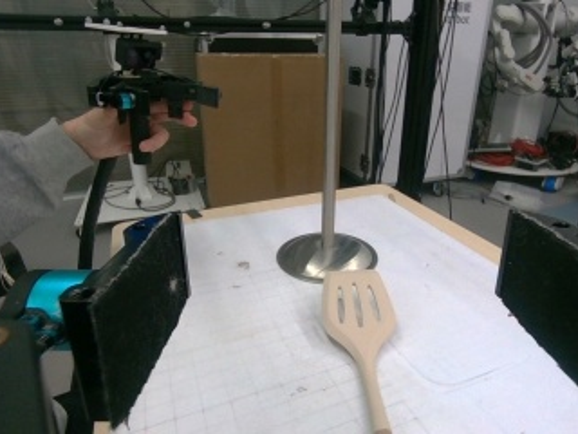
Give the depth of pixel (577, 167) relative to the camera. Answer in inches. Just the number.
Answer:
104
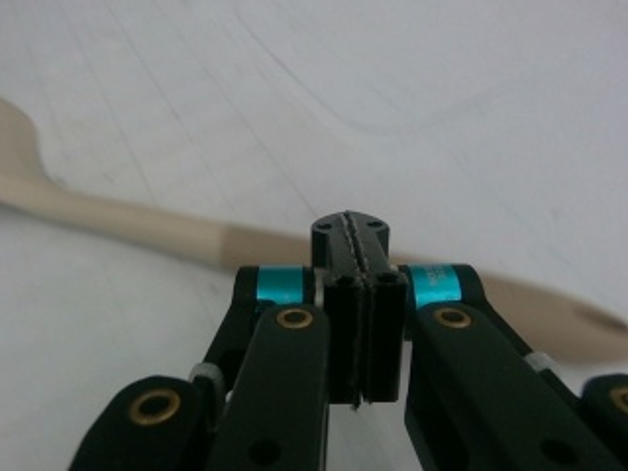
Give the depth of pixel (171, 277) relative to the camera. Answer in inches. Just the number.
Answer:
5
